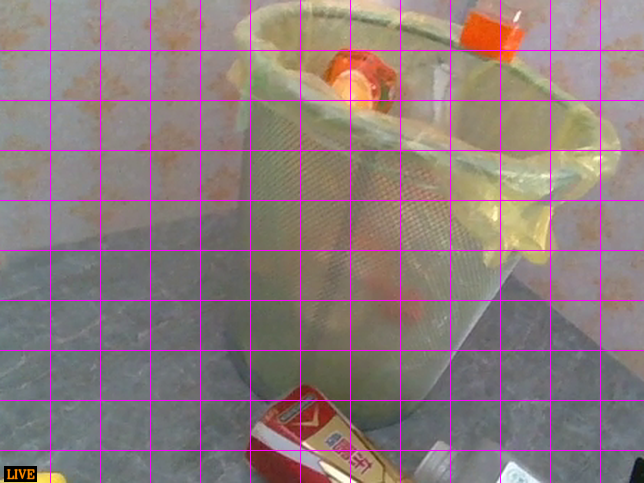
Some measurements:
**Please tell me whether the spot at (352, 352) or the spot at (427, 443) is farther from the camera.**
the spot at (427, 443)

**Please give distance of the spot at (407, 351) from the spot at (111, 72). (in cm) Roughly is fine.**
36 cm

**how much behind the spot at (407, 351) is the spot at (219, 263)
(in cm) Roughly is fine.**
20 cm

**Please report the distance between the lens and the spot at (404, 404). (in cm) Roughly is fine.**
48 cm

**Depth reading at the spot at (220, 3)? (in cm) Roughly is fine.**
55 cm

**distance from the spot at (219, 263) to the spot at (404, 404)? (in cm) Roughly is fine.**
26 cm

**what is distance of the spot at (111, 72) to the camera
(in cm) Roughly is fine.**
53 cm

